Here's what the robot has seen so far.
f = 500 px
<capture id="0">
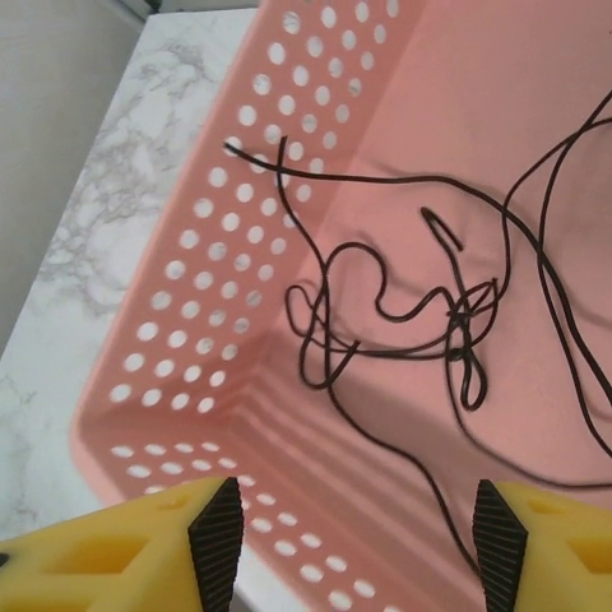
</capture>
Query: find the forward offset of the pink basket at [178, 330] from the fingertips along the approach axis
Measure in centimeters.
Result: 13.4 cm
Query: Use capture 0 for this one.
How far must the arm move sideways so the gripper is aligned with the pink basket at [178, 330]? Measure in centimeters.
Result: 8.3 cm left
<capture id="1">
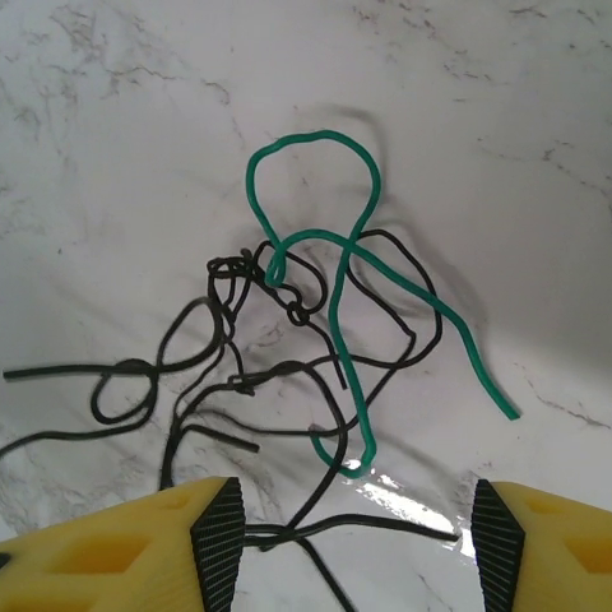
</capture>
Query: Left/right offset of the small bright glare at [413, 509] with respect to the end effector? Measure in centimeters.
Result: 1.7 cm right
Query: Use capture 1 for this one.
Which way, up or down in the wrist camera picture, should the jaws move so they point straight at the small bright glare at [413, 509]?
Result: down
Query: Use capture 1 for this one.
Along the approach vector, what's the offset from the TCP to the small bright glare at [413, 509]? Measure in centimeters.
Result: 4.6 cm
